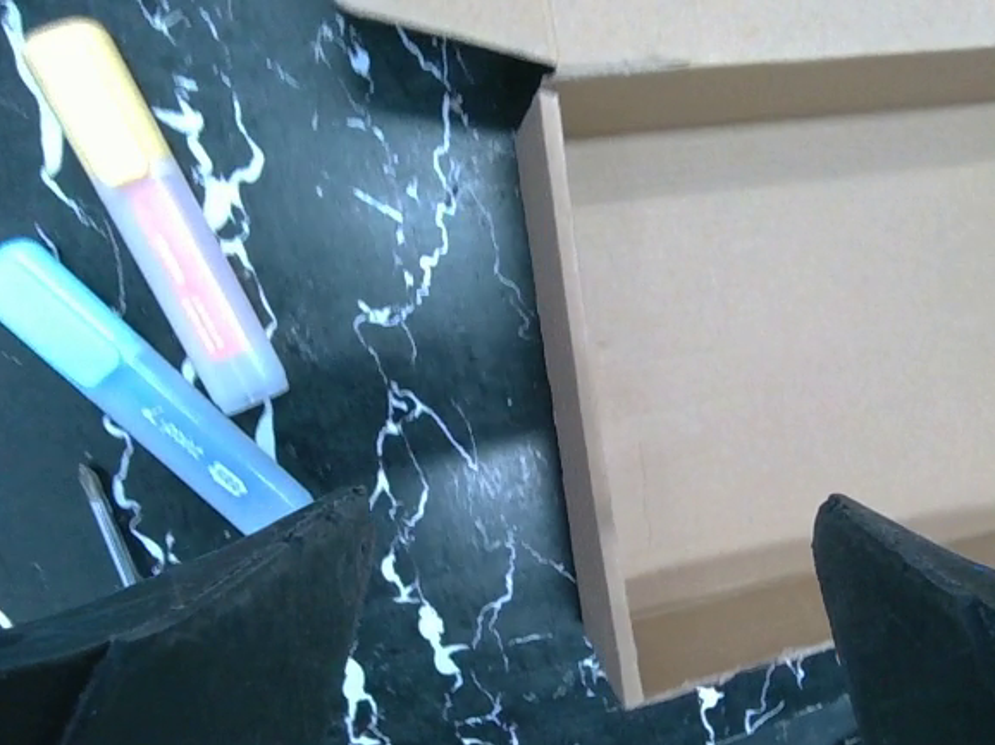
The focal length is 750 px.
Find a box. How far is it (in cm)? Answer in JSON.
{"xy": [918, 233], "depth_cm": 29.0}
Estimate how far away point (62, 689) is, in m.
0.064
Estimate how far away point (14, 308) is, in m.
0.212
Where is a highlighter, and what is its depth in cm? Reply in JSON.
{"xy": [71, 55], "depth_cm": 20.5}
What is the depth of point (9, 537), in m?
0.236
